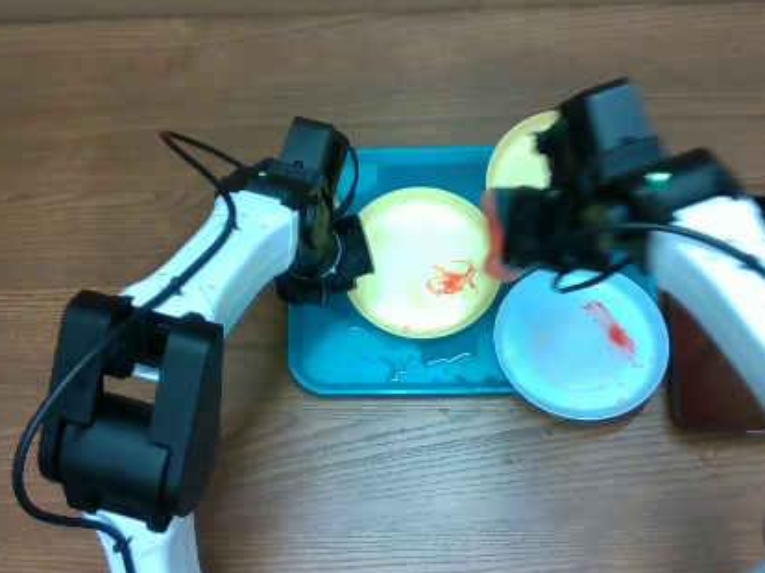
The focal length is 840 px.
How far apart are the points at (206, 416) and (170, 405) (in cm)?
2.7
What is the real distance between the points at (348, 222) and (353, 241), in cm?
2.1
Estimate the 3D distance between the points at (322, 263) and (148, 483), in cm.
34.1
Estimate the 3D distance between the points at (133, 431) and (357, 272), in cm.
37.1
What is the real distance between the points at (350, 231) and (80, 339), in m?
0.39
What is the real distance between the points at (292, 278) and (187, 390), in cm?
37.3
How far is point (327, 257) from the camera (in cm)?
79.9
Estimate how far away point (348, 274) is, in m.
0.84
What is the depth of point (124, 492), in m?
0.51
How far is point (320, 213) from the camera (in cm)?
69.7
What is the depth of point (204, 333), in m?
0.49
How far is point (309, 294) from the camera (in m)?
0.85
